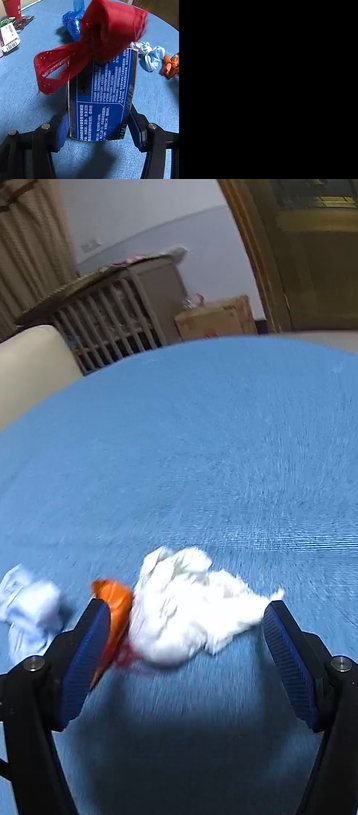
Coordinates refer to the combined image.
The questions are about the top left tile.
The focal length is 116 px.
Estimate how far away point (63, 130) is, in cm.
8.2
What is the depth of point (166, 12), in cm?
193.8
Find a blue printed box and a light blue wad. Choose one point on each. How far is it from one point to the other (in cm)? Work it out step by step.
Blue printed box: at (103, 96), depth ≈ 9.5 cm
Light blue wad: at (150, 56), depth ≈ 22.4 cm
Gap across the image ≈ 12.2 cm
Depth gap = 22.4 − 9.5 = 12.9 cm
Straight-line distance = √(gap across the image² + depth gap²) = √(12.2² + 12.9²) = 17.8 cm
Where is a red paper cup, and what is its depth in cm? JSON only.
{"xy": [12, 5], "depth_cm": 24.7}
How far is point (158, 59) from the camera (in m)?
0.22
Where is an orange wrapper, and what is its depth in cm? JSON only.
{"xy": [171, 65], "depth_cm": 21.5}
